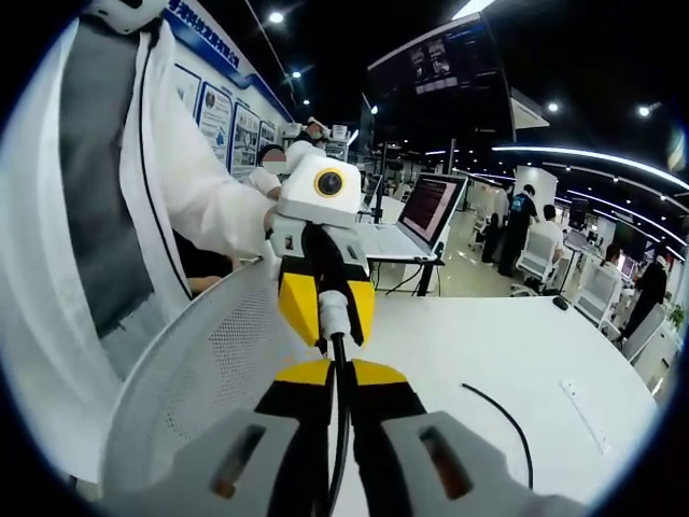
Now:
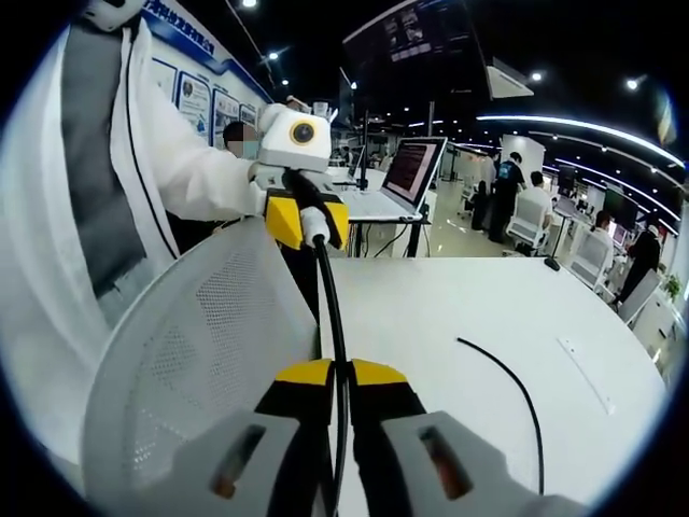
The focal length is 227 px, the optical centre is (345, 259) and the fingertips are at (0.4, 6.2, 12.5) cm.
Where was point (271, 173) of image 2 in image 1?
[290, 230]
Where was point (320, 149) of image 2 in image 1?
[347, 202]
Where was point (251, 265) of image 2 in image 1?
[263, 306]
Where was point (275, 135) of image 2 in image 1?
[297, 182]
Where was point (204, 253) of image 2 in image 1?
[217, 295]
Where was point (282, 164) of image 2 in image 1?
[303, 217]
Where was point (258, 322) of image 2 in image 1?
[268, 364]
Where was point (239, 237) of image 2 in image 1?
[253, 279]
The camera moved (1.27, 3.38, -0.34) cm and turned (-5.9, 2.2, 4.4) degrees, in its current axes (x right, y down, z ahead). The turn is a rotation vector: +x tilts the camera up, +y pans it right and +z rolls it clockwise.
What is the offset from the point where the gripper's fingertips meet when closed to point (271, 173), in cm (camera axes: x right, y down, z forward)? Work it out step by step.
Same point in image 1: (290, 230)
Lens distortion: too large to triangulate
Estimated depth ≈ 20.6 cm
Right of the camera ≈ -7.3 cm
Down from the camera ≈ -8.4 cm
From the fingertips = (right, down, depth) - fingertips = (-7.3, -8.4, 20.6) - (0.4, 6.2, 12.5) = (-7.7, -14.6, 8.1) cm
Would the fingertips close on that exact spot? no
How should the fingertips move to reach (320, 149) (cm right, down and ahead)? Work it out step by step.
Same point in image 1: (347, 202)
Lens distortion: too large to triangulate
Estimated depth ≈ 21.8 cm
Right of the camera ≈ -2.6 cm
Down from the camera ≈ -11.5 cm
From the fingertips = (right, down, depth) - fingertips = (-2.6, -11.5, 21.8) - (0.4, 6.2, 12.5) = (-3.0, -17.7, 9.3) cm
Would the fingertips close on that exact spot? no
